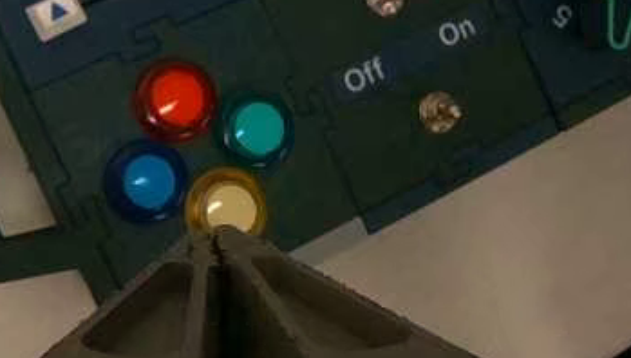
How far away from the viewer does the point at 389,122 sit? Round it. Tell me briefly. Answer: Estimated at 33 centimeters.
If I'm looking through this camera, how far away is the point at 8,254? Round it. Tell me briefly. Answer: 28 centimeters or so.
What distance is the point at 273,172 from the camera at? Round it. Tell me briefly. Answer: The depth is 32 centimeters.
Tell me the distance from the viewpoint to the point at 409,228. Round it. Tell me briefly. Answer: 43 centimeters, roughly.
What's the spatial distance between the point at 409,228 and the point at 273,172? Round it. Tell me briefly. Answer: About 14 centimeters.
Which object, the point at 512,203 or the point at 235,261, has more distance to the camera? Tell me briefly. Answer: The point at 512,203 sits farther back.
